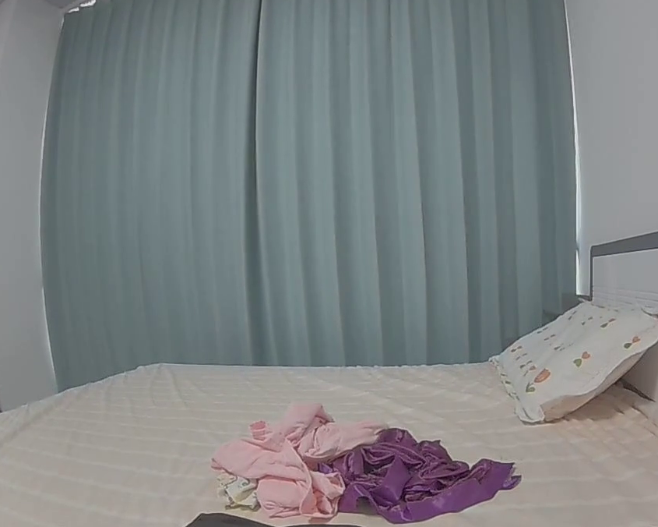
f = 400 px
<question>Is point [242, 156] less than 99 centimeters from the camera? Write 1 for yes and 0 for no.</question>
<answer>0</answer>
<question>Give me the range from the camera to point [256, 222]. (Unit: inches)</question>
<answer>85.3 inches</answer>
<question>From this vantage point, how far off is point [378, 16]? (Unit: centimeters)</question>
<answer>199.1 centimeters</answer>
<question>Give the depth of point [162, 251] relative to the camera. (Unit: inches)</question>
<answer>92.7 inches</answer>
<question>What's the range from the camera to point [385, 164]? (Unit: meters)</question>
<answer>1.944 meters</answer>
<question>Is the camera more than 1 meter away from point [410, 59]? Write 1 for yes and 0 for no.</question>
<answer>1</answer>
